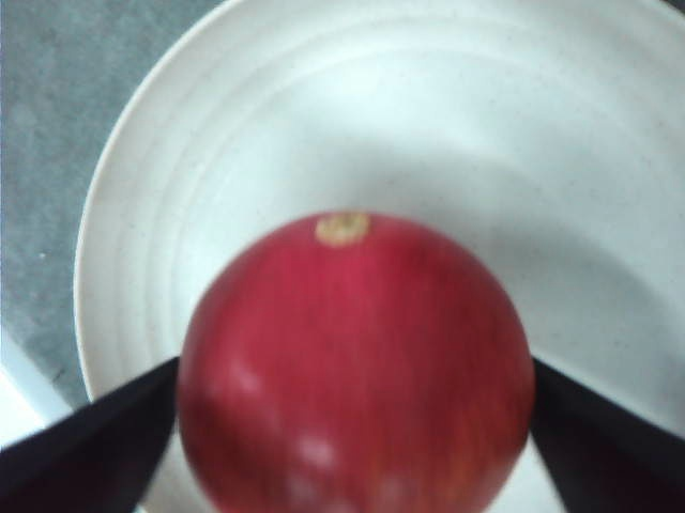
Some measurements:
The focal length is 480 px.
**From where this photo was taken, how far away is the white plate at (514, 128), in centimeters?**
12.9 cm

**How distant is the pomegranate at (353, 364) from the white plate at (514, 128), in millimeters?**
83 mm

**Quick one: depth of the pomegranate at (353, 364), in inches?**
3.1 in

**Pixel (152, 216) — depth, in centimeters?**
15.3 cm

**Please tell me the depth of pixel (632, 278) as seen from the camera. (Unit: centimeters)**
12.6 cm

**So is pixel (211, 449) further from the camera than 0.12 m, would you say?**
no

